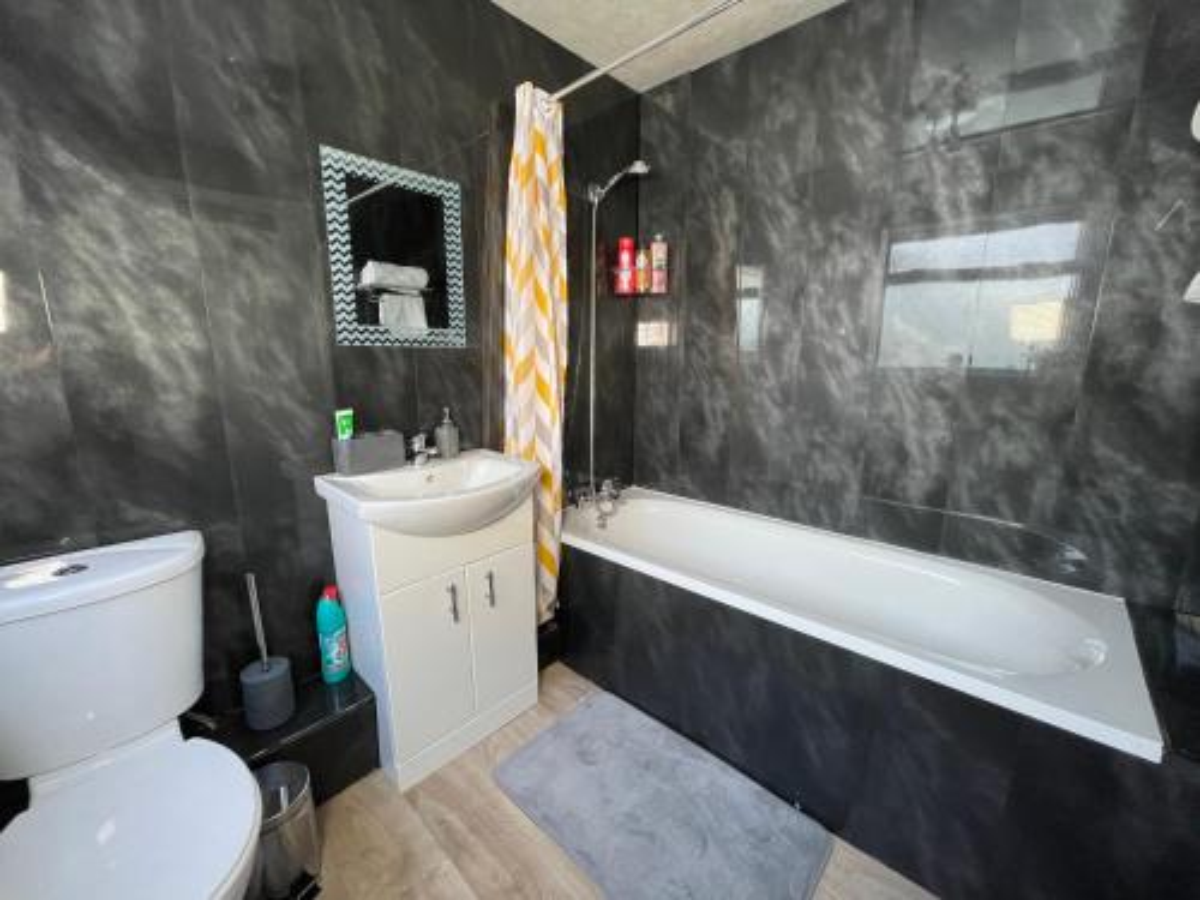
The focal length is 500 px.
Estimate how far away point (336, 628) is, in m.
1.544
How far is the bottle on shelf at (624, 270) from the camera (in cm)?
229.9
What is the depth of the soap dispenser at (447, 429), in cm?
176.7
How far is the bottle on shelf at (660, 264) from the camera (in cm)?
229.9
